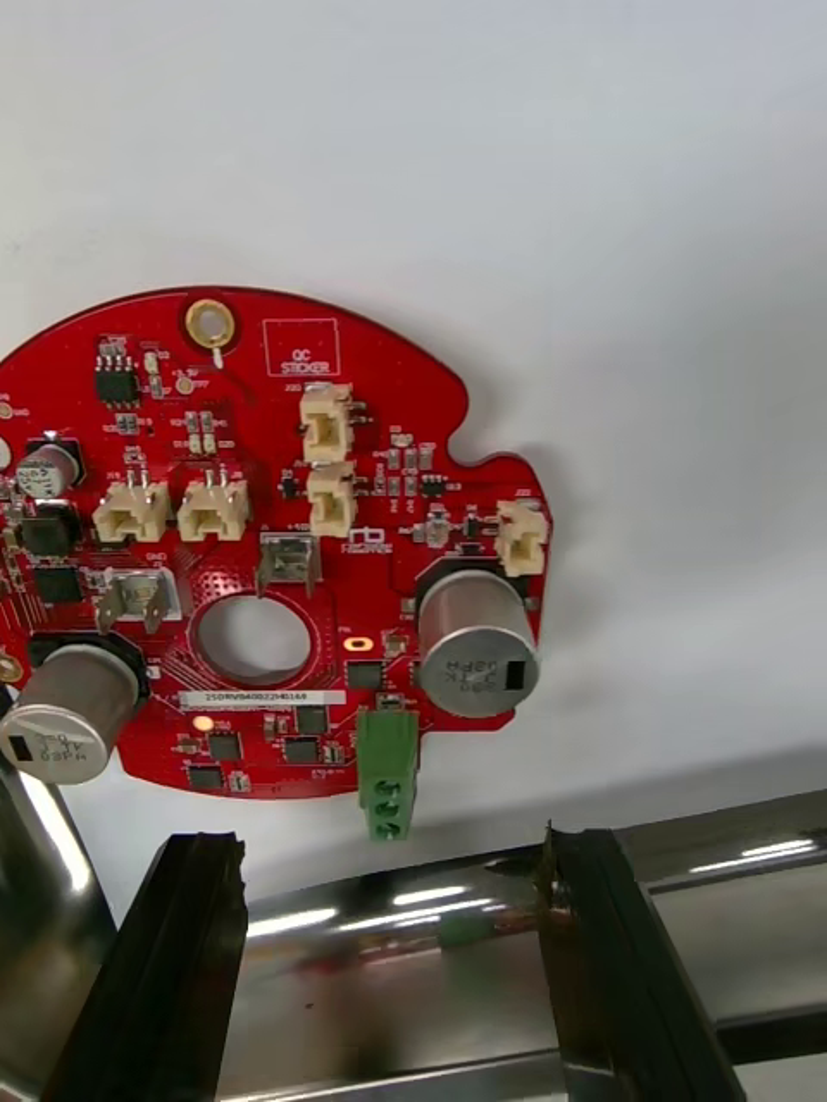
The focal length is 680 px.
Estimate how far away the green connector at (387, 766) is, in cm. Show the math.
Physical span: about 2.1 cm
Edge pixels: (387, 711), (387, 839)
Apparent span = 839 - 711 = 128 px
Distance = focal length * physical span / apparent span = 680 * 2.1 / 128 = 11.2 cm
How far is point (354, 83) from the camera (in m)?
0.09
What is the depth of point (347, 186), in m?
0.09
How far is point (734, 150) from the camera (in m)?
0.09
